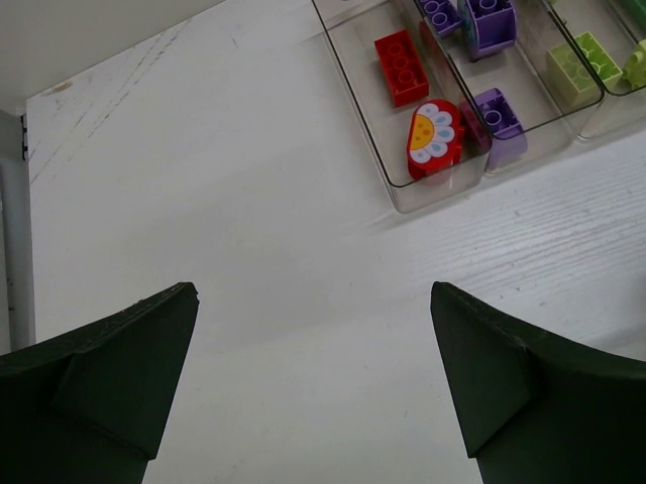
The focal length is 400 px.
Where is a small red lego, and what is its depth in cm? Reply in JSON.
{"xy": [407, 80], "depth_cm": 35.4}
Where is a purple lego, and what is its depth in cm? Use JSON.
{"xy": [490, 19], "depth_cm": 31.9}
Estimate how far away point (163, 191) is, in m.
0.413
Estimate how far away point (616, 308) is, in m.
0.281
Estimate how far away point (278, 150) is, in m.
0.389
